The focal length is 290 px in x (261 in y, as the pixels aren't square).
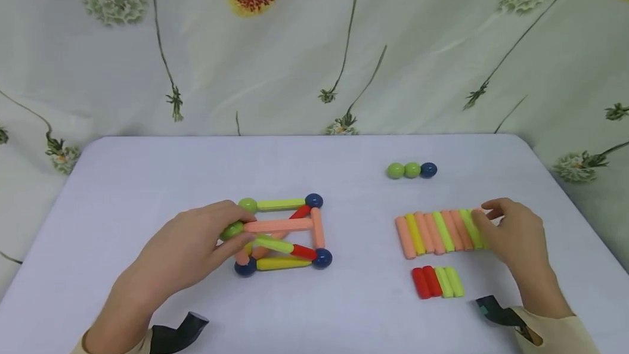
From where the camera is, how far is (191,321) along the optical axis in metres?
0.321

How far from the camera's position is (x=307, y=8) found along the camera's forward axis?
1.409 ft

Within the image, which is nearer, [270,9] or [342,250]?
[270,9]

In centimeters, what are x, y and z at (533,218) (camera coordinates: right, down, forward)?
(31.7, 6.8, 41.3)

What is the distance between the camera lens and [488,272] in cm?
45.0

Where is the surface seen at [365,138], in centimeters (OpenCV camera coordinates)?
(12.2, -10.2, 69.2)

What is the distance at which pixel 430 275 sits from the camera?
45.7cm

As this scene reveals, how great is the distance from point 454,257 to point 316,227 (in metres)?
0.238

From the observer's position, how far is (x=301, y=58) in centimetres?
49.0

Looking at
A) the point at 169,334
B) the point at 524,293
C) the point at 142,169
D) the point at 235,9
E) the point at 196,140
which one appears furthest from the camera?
the point at 196,140

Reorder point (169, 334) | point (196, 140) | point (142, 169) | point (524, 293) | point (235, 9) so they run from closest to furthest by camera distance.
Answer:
point (169, 334)
point (524, 293)
point (235, 9)
point (142, 169)
point (196, 140)

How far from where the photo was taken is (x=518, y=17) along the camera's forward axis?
48.1 cm

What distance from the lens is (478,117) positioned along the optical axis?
0.685m

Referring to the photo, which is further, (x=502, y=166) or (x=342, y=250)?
(x=502, y=166)

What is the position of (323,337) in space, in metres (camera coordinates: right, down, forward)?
(0.012, 0.254, 0.399)

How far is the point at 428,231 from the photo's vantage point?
20.04 inches

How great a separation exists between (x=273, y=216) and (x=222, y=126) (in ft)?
0.854

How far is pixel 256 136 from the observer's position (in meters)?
0.662

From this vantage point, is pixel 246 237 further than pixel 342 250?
No

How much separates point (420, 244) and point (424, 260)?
0.095 ft

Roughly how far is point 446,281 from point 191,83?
1.920 feet

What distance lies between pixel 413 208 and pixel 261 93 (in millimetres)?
379

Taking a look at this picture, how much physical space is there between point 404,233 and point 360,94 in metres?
0.310
